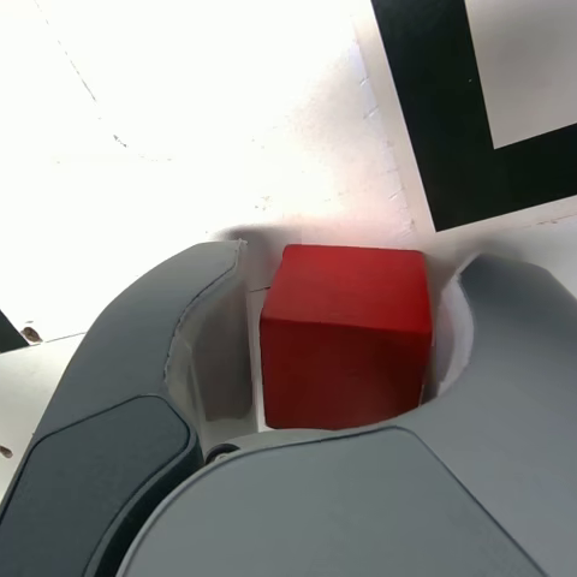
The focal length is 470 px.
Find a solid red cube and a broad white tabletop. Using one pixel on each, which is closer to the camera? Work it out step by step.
Solid red cube: pixel (348, 337), depth ~ 11.1 cm
Broad white tabletop: pixel (135, 144), depth ~ 13.9 cm
Comparison: 11.1 < 13.9
Closer: solid red cube
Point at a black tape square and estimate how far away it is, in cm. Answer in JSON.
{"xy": [462, 161], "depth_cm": 12.0}
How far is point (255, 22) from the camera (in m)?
0.114
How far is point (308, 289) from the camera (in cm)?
12.4
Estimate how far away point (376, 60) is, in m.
0.112
